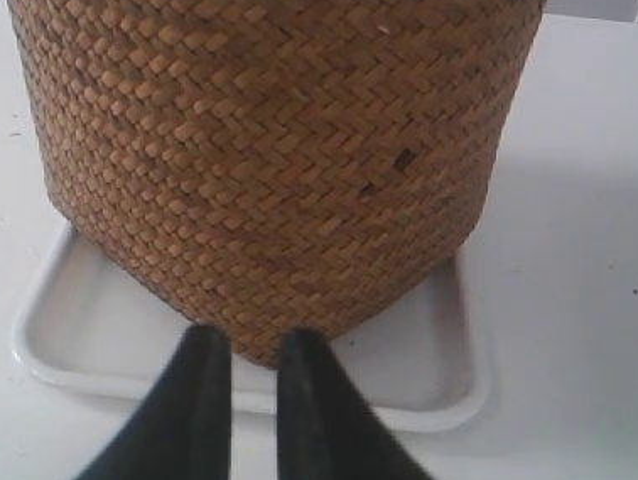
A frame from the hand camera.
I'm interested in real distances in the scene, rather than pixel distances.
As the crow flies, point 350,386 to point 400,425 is 8in.
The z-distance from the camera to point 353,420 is 4in.
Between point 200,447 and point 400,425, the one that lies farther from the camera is point 400,425.
